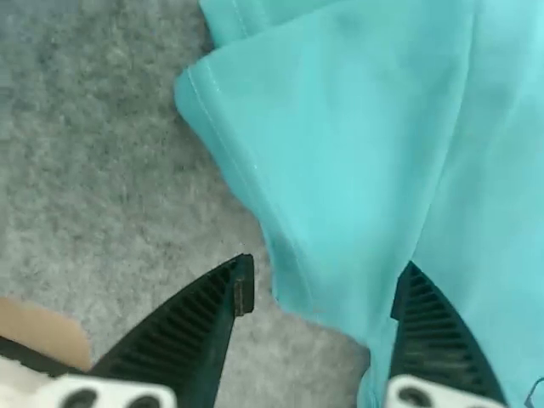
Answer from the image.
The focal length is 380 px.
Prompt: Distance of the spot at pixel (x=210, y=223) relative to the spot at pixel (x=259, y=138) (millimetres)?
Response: I get 47mm.

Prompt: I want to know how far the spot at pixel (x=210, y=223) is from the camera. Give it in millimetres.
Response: Around 163mm.

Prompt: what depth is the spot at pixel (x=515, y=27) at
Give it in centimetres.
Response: 12.6cm.

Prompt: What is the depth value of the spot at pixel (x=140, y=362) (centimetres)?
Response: Maybe 8.2cm.

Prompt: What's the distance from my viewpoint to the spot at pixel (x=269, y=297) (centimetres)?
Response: Depth: 18.2cm.

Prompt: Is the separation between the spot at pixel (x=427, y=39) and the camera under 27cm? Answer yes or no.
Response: Yes.

